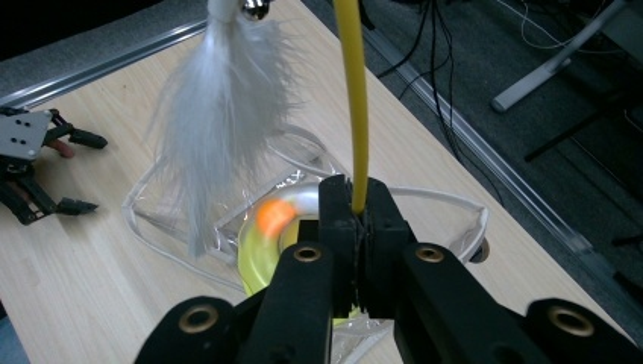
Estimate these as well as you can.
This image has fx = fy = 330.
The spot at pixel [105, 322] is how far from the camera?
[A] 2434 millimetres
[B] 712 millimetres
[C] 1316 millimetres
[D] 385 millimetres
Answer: [D] 385 millimetres
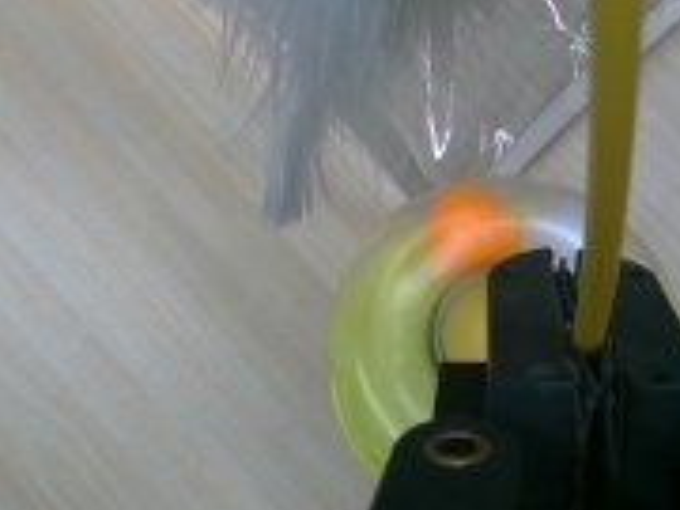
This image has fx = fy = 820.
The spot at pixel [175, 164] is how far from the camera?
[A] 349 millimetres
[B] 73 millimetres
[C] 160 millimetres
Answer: [A] 349 millimetres
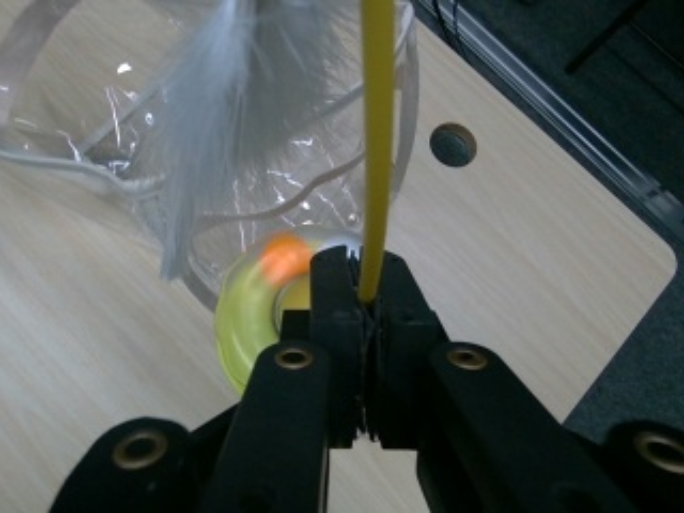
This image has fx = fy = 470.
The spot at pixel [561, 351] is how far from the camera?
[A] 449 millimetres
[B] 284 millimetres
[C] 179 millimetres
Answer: [A] 449 millimetres
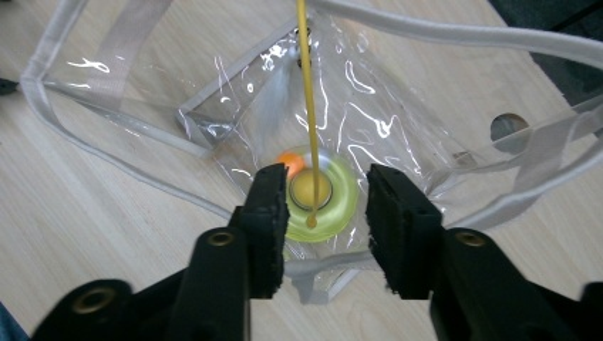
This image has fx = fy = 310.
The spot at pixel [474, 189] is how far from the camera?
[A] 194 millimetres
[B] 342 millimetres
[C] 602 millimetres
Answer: [B] 342 millimetres
